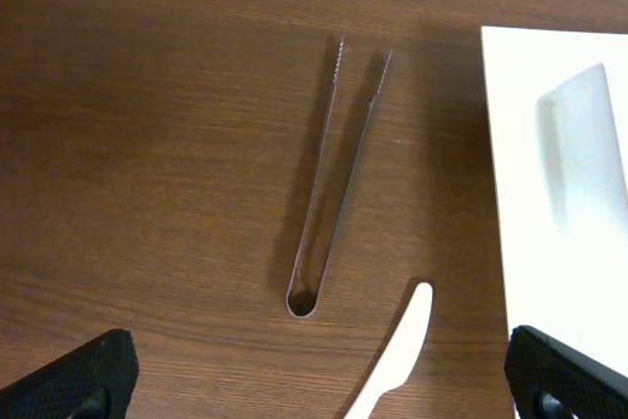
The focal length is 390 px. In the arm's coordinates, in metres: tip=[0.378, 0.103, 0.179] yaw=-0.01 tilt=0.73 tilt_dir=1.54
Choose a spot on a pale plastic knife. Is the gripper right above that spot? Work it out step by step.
Pale plastic knife: at (389, 377)
Spot straight below the gripper: (315, 330)
Offset right in the image: about 0.051 m
Offset up in the image: about -0.030 m
Image right, in the arm's axes = (cos(yaw), sin(yaw)) = (cos(-0.01), sin(-0.01)) = (1.000, -0.010)
Image up, in the arm's axes = (-sin(yaw), cos(yaw)) = (0.010, 1.000)
Move = offset right * image right + offset up * image up = 0.051 * (1.000, -0.010) + (-0.030) * (0.010, 1.000) = (0.051, -0.031) m
New position = tip + move = (0.378, 0.103) + (0.051, -0.031) = (0.429, 0.072) m
Distance to move = sqrt(0.051^2 + (-0.031)^2) = 0.060 m
Lined up (within 0.02 m)? 0.060 >= 0.02, so no
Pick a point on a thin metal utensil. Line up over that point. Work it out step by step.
Thin metal utensil: at (300, 298)
Spot straight below the gripper: (315, 330)
Offset right in the image: about -0.011 m
Offset up in the image: about 0.022 m
Image right, in the arm's axes = (cos(yaw), sin(yaw)) = (cos(-0.01), sin(-0.01)) = (1.000, -0.010)
Image up, in the arm's axes = (-sin(yaw), cos(yaw)) = (0.010, 1.000)
Move = offset right * image right + offset up * image up = -0.011 * (1.000, -0.010) + 0.022 * (0.010, 1.000) = (-0.011, 0.022) m
New position = tip + move = (0.378, 0.103) + (-0.011, 0.022) = (0.367, 0.125) m
Distance to move = sqrt((-0.011)^2 + 0.022^2) = 0.025 m
Lined up before moving (within 0.02 m)? 0.025 >= 0.02, so no
